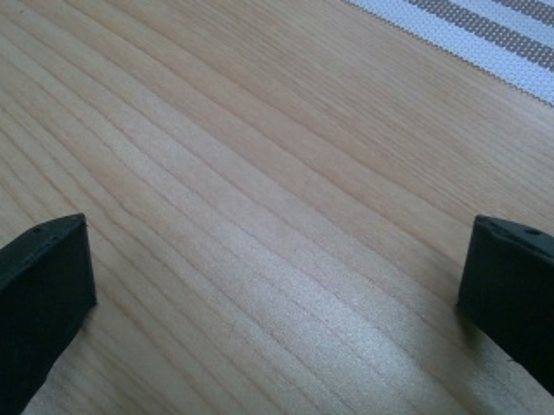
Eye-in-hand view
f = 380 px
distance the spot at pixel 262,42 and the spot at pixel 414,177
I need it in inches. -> 2.9 in
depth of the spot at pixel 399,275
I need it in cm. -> 10.4 cm
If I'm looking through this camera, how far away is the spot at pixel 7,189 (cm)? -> 10.5 cm
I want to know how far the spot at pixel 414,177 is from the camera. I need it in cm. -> 11.7 cm
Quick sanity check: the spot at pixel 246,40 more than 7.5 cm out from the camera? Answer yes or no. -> Yes
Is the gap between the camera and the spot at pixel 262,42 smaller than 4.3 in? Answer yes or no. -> No
